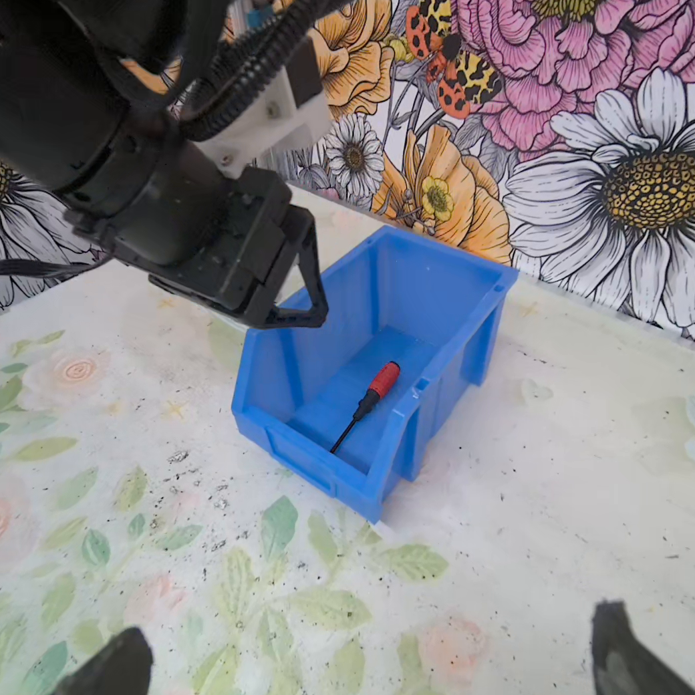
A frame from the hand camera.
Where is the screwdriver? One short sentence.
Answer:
The screwdriver is in the blue bin.
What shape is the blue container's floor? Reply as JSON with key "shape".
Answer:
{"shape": "rectangle"}
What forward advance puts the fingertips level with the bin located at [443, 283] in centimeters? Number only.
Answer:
39.6
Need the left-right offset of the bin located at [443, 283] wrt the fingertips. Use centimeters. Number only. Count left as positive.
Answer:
-8.0
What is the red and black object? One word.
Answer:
Screwdriver
